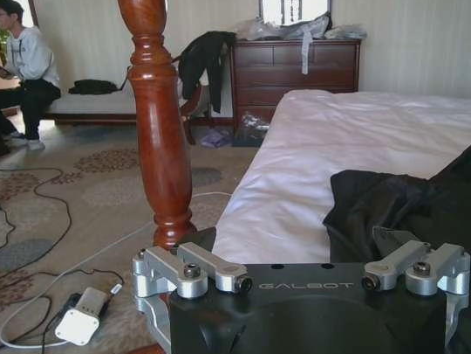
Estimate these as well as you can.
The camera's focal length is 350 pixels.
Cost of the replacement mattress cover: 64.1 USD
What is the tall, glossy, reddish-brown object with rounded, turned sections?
It is a wooden bedpost.

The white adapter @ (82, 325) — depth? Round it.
41 inches

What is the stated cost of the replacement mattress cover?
64.1 USD

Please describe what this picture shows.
The picture shows a carpeted bedroom with a bed, a turned wooden post, a chest of drawers and a person seated at the left, with part of a robotic device in the foreground.

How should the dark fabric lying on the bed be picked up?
Gently, by pinching a fold.

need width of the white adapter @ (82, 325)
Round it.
4 inches

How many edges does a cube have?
Twelve edges.

